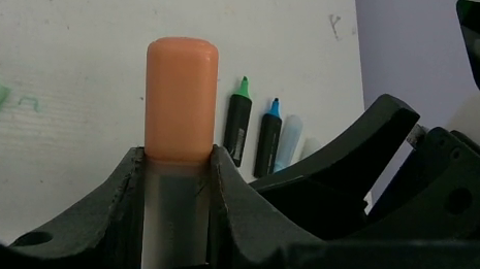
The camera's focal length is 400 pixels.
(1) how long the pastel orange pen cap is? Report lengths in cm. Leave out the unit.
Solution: 4.1
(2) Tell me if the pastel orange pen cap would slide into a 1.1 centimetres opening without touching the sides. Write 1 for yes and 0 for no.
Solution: 0
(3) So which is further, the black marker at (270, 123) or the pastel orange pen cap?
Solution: black marker
